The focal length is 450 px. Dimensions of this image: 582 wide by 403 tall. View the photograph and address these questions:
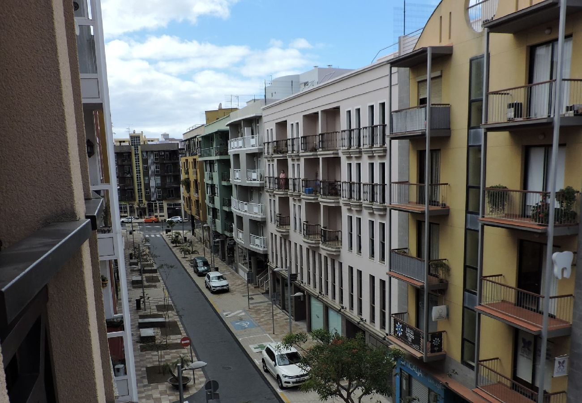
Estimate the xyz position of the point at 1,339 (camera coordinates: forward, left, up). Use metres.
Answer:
(2.43, 1.58, -0.75)

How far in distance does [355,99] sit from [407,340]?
41.1ft

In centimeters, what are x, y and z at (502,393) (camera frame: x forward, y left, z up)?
(1356, -646, -586)

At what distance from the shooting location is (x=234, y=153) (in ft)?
145

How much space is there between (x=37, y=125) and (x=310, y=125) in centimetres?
2817

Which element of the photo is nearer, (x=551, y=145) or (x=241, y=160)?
(x=551, y=145)

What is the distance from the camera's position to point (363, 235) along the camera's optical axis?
933 inches

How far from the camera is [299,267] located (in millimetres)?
32438

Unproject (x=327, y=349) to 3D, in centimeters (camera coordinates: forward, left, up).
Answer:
(1653, -135, -551)

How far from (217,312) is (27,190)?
34.4m

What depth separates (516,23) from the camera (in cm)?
1233

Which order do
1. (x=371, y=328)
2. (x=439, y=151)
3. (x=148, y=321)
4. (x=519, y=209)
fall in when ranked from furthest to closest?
1. (x=148, y=321)
2. (x=371, y=328)
3. (x=439, y=151)
4. (x=519, y=209)

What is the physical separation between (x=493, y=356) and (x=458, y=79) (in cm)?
961

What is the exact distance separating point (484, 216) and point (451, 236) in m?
2.93

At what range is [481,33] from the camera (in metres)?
14.6

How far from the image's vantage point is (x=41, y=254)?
92.7 inches

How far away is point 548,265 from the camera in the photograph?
11.7 m

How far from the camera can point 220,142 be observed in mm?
51500

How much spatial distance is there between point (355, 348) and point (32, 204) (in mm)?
15201

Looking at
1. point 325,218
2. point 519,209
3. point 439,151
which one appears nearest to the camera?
point 519,209

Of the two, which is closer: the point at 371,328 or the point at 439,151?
the point at 439,151

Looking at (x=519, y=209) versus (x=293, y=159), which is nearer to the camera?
(x=519, y=209)

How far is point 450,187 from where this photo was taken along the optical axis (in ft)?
54.1
